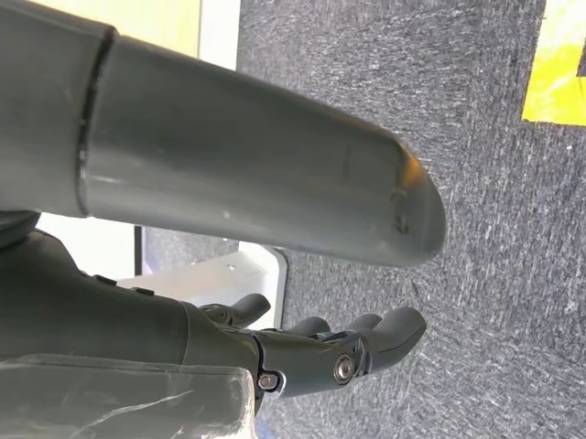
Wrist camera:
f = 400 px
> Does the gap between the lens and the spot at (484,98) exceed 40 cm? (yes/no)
Yes
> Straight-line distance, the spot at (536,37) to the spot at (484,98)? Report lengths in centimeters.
~10.3 cm
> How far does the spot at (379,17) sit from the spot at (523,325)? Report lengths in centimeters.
That's roughly 63.2 cm.
